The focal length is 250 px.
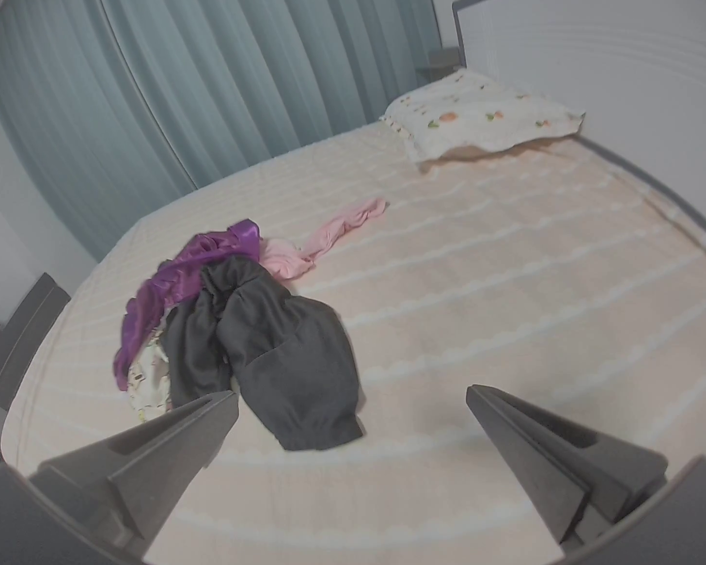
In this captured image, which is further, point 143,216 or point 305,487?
point 143,216

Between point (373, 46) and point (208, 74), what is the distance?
36.19 inches

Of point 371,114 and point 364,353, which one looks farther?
point 371,114

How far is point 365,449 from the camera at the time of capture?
213 mm

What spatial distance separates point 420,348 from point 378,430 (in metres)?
0.10

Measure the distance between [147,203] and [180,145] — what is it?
60.8cm

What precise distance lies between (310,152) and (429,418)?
997mm

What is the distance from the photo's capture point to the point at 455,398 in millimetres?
222

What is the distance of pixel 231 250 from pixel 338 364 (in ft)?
0.83

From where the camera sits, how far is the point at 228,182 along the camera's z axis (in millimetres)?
1037

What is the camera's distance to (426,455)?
0.20 metres

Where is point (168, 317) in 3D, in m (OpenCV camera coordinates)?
(-0.286, 0.058, 0.334)

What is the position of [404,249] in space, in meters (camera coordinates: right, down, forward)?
(0.080, -0.050, 0.381)

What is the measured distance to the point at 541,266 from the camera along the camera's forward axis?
28.5 centimetres

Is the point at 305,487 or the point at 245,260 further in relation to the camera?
the point at 245,260

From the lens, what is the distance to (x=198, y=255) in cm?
36.0

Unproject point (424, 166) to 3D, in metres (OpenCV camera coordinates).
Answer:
(0.170, -0.272, 0.546)

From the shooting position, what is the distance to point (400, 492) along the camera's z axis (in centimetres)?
17.9

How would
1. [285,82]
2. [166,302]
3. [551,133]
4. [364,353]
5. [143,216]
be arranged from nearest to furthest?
[364,353] → [166,302] → [551,133] → [285,82] → [143,216]

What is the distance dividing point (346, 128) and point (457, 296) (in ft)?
4.50

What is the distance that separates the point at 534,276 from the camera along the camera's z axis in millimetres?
279

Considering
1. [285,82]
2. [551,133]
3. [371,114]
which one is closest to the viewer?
[551,133]

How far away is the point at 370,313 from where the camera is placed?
0.32m
